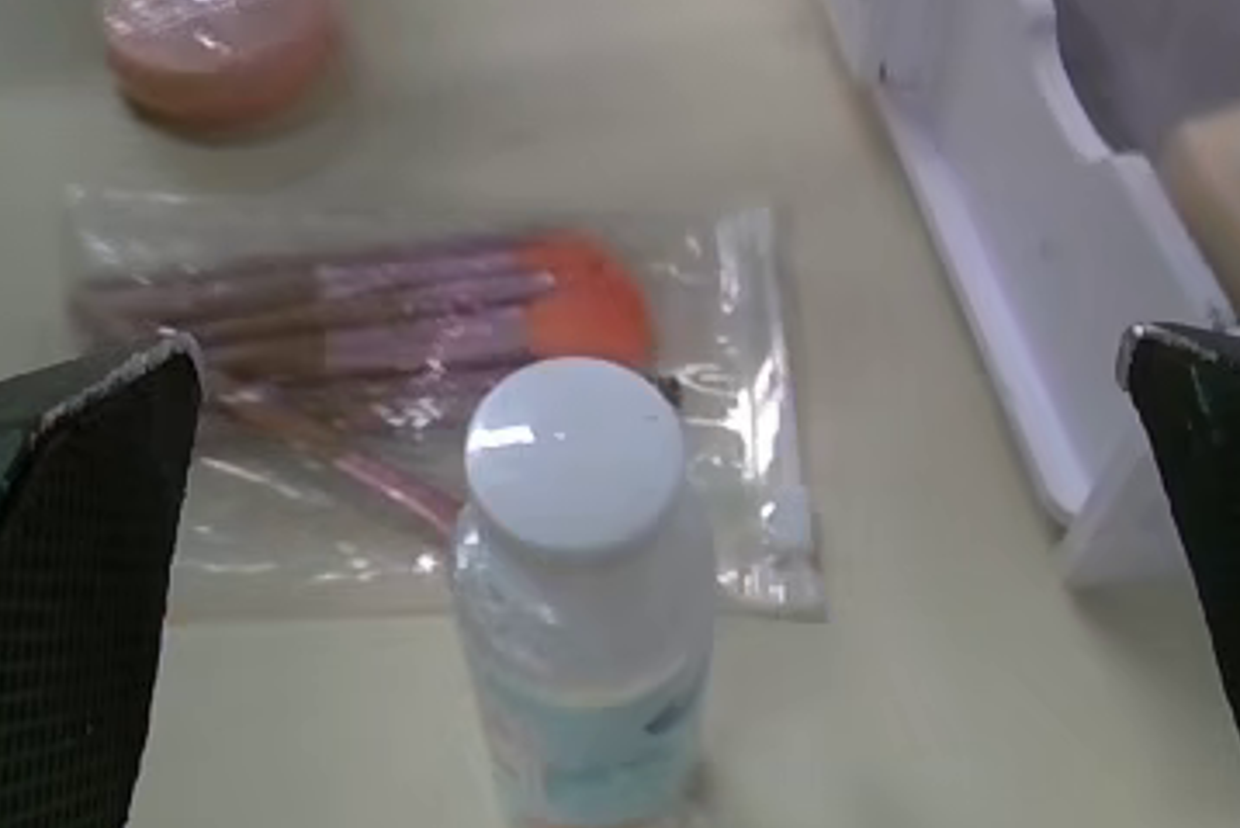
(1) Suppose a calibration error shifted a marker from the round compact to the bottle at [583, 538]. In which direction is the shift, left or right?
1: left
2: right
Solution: 2
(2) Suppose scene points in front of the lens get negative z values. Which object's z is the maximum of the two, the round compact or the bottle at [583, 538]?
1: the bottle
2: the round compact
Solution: 1
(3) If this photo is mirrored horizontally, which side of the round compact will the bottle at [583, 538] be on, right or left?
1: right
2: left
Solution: 2
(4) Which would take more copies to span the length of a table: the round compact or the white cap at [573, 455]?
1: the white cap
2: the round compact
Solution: 1
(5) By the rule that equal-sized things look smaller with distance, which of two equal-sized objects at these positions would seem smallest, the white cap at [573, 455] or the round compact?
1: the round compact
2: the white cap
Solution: 1
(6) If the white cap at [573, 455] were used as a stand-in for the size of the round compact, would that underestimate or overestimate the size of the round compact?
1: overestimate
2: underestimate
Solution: 2
